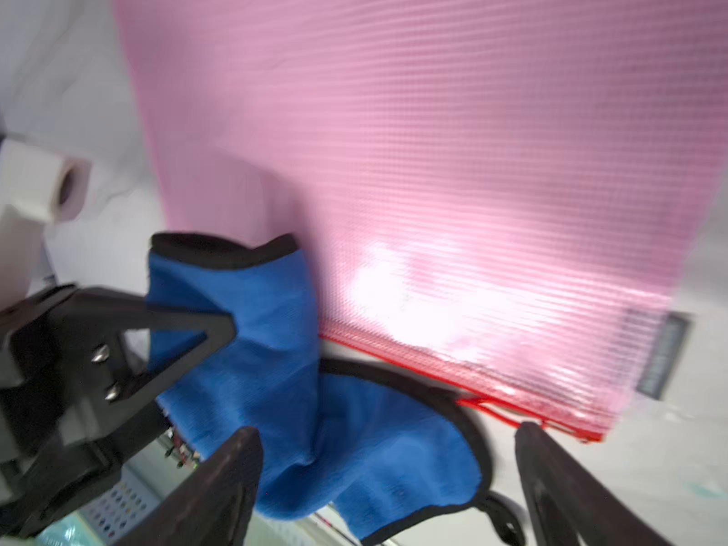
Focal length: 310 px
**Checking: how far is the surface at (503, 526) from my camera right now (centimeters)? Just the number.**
19.6

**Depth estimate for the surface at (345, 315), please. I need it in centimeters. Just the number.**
20.7

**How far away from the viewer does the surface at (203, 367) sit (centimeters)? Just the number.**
19.1

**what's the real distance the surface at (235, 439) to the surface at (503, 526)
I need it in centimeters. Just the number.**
20.2

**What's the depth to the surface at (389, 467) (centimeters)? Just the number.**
19.9

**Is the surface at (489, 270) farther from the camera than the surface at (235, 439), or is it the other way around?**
surface at (489, 270)

